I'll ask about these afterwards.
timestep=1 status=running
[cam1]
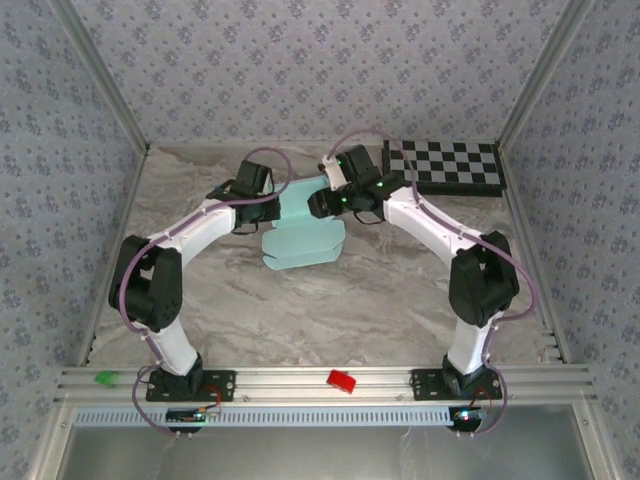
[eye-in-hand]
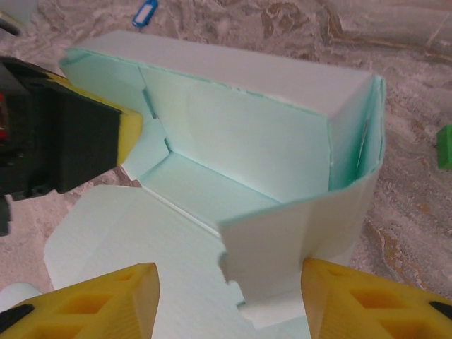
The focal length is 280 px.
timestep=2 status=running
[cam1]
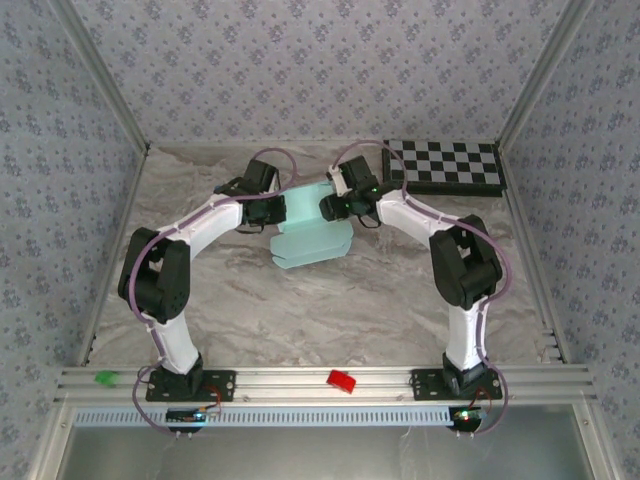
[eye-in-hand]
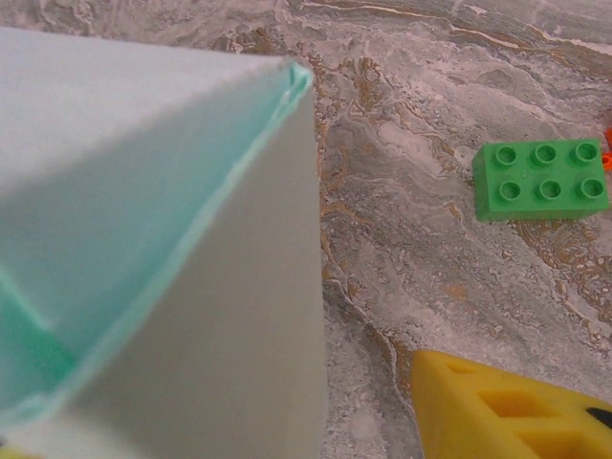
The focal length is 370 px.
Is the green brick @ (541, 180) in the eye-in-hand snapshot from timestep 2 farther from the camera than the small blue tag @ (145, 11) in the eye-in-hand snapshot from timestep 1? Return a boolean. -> False
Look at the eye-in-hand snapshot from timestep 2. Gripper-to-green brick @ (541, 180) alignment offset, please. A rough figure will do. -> Right 10 cm, up 2 cm.
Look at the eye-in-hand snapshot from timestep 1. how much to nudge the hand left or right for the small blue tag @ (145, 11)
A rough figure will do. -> Left 11 cm.
